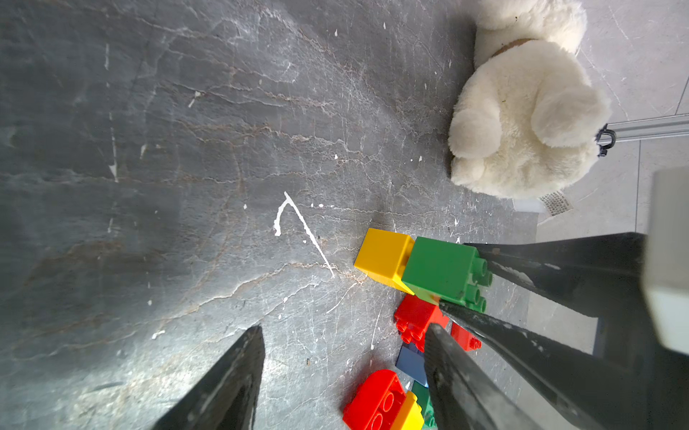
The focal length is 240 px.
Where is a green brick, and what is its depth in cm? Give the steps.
Position in the image: (446, 272)
Opposite edges: (443, 299), (453, 243)
Size in pixels = √((453 − 443)² + (299 − 243)²) = 57 px
Real size ≈ 3.3 cm
Depth = focal length × real size ÷ size in pixels = 240 × 3.3 ÷ 57 = 13.9 cm
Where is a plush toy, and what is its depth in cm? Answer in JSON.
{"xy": [544, 100], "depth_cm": 21.4}
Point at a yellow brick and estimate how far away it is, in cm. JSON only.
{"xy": [386, 247], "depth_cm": 18.1}
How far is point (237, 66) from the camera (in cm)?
12.6
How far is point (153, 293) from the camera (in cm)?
10.7
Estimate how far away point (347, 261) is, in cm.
18.5
